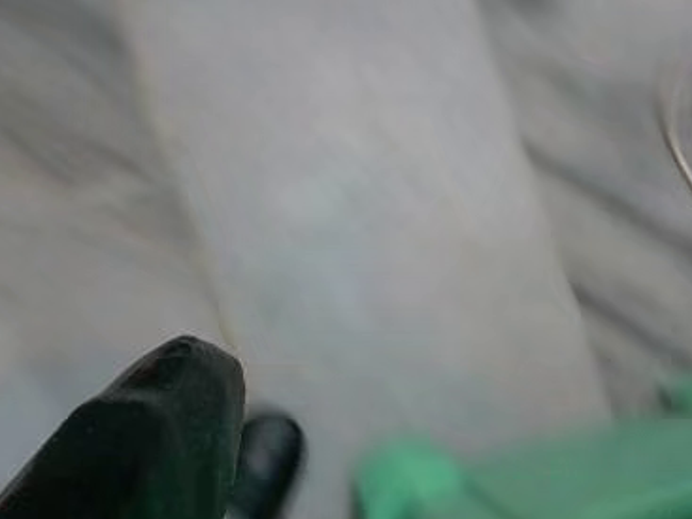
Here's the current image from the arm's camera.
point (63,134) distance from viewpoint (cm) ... 64.1
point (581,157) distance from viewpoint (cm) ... 67.5
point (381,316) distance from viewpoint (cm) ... 64.1
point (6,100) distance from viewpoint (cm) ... 64.1
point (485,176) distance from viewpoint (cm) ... 66.5
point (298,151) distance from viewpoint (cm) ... 65.4
